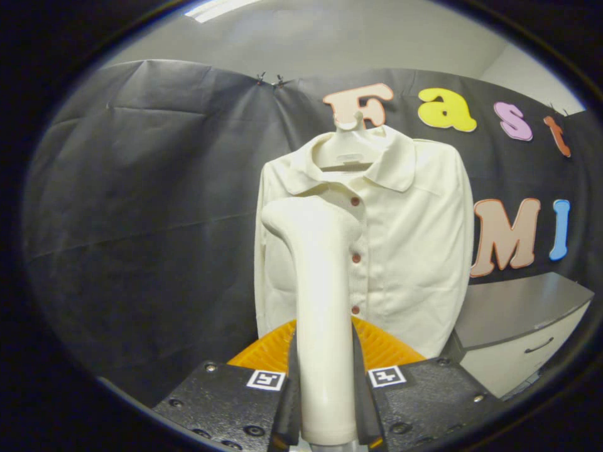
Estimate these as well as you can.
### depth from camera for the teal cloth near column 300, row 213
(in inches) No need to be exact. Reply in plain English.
I'd need a view that shows the teal cloth, and this one doesn't.

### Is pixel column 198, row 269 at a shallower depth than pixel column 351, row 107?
yes

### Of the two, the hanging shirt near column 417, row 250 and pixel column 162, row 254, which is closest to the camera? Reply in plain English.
It's the hanging shirt near column 417, row 250.

